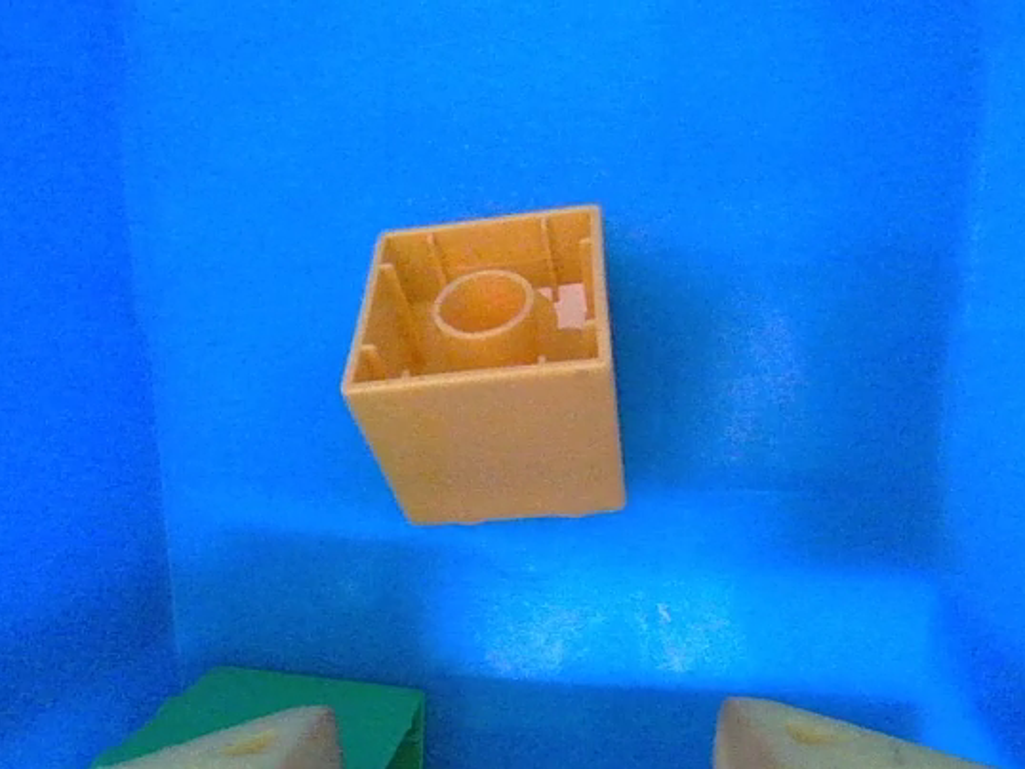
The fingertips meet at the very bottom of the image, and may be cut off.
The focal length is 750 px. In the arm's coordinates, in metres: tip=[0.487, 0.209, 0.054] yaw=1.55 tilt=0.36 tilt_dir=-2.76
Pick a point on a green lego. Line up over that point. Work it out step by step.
Green lego: at (380, 718)
Where the gripper would land: (550, 662)
Gap right in the image ≈ -0.025 m
Gap up in the image ≈ -0.006 m
Image right, in the arm's axes = (cos(yaw), sin(yaw)) = (cos(1.55), sin(1.55)) = (0.021, 1.000)
Image up, in the arm's axes = (-sin(yaw), cos(yaw)) = (-1.000, 0.021)
Move = gap right · image right + gap up · image up = -0.025 · (0.021, 1.000) + (-0.006) · (-1.000, 0.021) = (0.005, -0.025) m
New position = tip + move = (0.487, 0.209) + (0.005, -0.025) = (0.492, 0.184) m
Length of the move = √(0.005² + (-0.025)²) = 0.025 m
Lined up before moving (within 0.02 m)? 0.025 ≥ 0.02, so no
